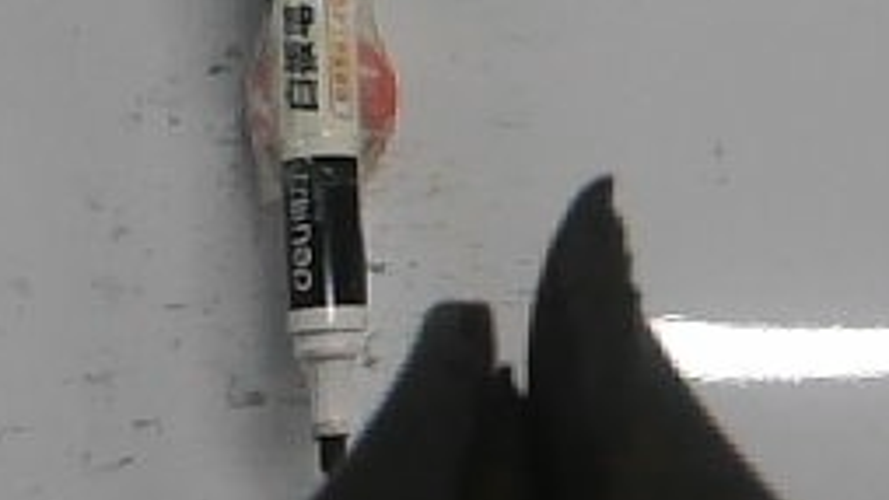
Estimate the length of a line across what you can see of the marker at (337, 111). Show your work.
Actual size ≈ 2.8 cm
Edge pixels: (250, 111), (393, 111)
Size in pixels = 393 - 250 = 143 px
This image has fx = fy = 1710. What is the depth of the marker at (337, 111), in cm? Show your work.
Depth = focal length · actual size / size in pixels = 1710 · 2.8 / 143 = 33.5 cm
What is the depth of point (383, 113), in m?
0.336
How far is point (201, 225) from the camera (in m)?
0.342
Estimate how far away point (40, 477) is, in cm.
32.8
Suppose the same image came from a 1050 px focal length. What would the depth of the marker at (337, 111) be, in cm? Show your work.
Depth = focal length · actual size / size in pixels = 1050 · 2.8 / 143 = 20.6 cm
